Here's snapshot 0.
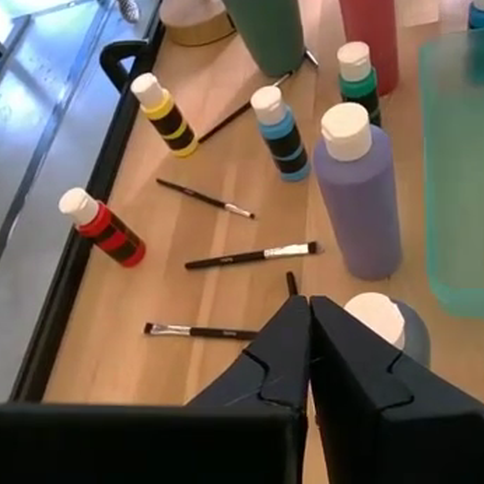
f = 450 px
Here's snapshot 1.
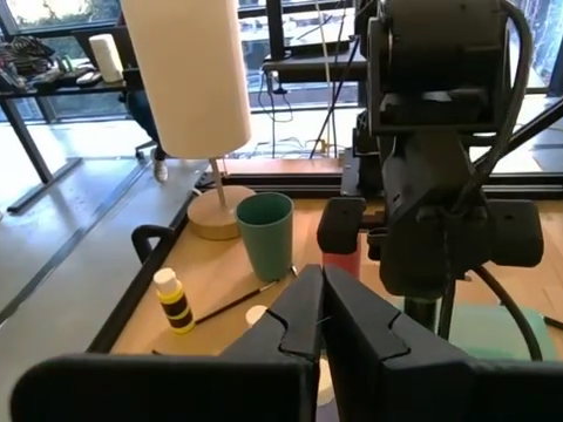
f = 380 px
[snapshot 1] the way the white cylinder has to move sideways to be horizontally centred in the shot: right.
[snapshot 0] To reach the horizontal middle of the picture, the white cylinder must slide left.
